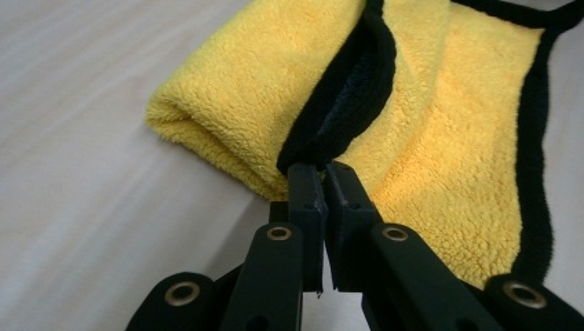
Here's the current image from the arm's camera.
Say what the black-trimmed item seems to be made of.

It seems to be made of soft, fluffy fabric, like microfiber.

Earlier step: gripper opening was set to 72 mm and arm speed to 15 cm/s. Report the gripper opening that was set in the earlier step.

72 mm

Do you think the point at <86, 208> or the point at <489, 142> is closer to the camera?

point at <86, 208>

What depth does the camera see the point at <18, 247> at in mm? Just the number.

103

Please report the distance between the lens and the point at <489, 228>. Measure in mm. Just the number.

112

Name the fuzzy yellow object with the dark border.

A folded towel

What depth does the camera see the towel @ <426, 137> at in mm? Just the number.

139

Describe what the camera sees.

A folded yellow cloth with dark edging lies on a pale, smooth surface. The black jaws of a gripper reach in from the bottom of the view, with their tips at the cloth's dark edge.

